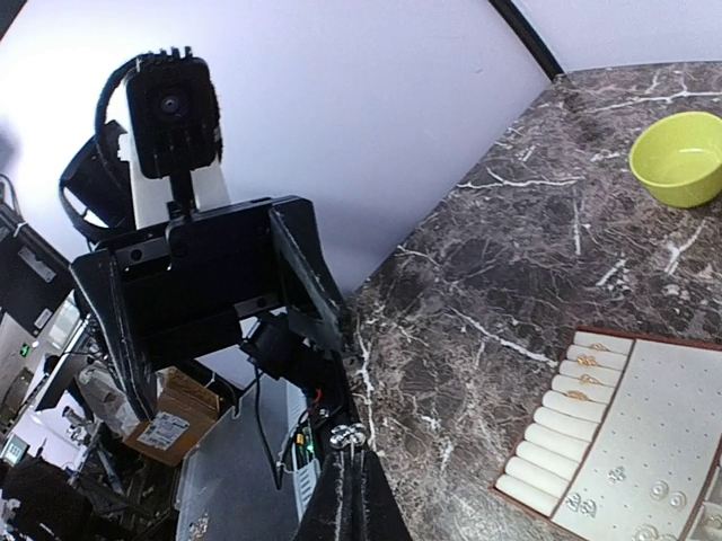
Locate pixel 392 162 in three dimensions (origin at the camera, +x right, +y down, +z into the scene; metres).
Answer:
(0.079, -0.207, 0.717)

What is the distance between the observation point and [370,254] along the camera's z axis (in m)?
0.77

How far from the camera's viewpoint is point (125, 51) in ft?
1.80

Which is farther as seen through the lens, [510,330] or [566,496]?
[510,330]

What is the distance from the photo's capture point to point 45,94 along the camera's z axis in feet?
1.75

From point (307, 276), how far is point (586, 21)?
0.73m

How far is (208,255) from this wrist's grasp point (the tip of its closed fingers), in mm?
122

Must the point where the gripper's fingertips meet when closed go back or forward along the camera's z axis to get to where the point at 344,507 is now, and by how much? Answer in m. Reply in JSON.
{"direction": "back", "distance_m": 0.020}

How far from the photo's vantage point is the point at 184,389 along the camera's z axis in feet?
2.62

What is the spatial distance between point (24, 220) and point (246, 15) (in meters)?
0.60

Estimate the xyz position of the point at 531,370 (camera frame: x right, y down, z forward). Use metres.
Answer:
(0.168, 0.092, 0.325)

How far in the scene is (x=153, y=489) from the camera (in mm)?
2771

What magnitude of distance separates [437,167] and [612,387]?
0.58 m

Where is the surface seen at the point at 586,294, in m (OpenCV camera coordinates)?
(0.228, 0.023, 0.327)

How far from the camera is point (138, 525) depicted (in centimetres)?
249.7

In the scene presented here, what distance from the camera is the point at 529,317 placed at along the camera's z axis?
36.9 centimetres

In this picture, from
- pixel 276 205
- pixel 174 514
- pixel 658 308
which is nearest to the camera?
pixel 276 205

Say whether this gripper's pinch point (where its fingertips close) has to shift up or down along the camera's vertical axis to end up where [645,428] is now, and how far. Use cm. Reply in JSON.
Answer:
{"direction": "down", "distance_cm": 5.2}

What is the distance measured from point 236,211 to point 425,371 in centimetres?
33.3

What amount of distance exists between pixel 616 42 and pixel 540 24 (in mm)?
182

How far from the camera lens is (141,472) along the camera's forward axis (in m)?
2.99

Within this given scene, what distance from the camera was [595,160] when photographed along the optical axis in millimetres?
427

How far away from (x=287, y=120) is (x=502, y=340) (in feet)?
1.71

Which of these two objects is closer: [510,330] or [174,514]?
[510,330]

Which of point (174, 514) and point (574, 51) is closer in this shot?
point (574, 51)

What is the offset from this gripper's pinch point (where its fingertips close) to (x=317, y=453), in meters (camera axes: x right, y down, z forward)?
(-0.044, 0.192, 0.385)

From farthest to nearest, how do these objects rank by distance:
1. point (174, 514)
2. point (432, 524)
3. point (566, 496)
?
1. point (174, 514)
2. point (432, 524)
3. point (566, 496)
